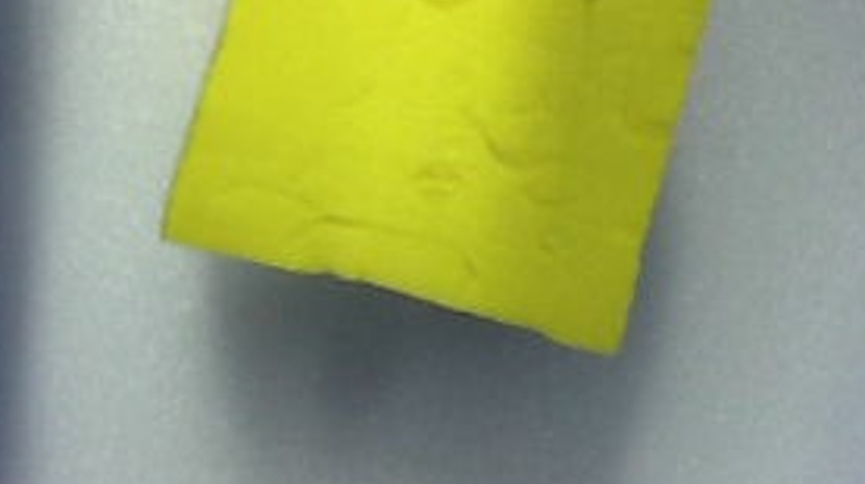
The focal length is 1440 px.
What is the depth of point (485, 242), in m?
0.183
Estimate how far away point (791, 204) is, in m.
0.248
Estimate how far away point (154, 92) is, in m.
0.236
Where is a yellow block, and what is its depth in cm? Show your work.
Location: (451, 67)
Edges: (231, 8), (673, 129)
Span in pixels = √((673 − 231)² + (129 − 8)²) = 458 px
Physical span ≈ 5.7 cm
Distance from the camera = focal length × physical span ÷ span in pixels = 1440 × 5.7 ÷ 458 = 17.9 cm
